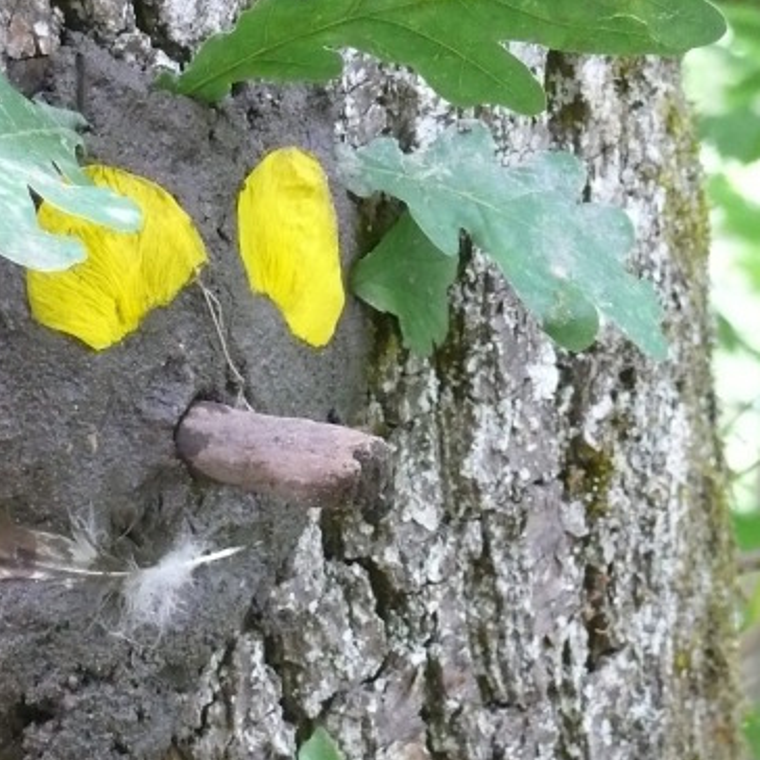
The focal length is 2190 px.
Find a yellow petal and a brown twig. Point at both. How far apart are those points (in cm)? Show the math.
Yellow petal: at (293, 243), depth ≈ 46.0 cm
Brown twig: at (285, 456), depth ≈ 39.8 cm
Gap across the image ≈ 4.0 cm
Depth gap = 46.0 - 39.8 = 6.2 cm
Total distance = sqrt(gap across the image^2 + depth gap^2) = sqrt(4.0^2 + 6.2^2) = 7.4 cm
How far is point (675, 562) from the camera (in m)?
0.550
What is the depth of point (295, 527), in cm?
47.1
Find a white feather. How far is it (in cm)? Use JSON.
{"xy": [86, 564], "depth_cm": 43.5}
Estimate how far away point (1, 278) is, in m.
0.429
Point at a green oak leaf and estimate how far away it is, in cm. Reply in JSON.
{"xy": [475, 1], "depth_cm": 42.7}
